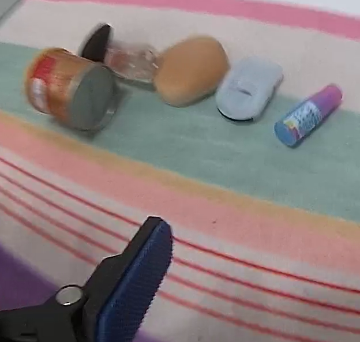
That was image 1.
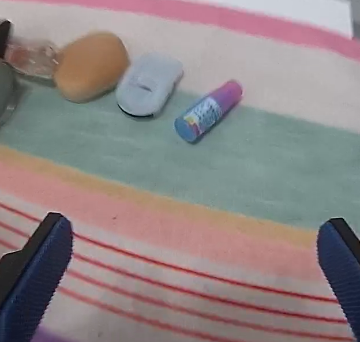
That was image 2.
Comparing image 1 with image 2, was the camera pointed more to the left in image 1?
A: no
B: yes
B: yes
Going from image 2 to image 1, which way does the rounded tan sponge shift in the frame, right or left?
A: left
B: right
B: right
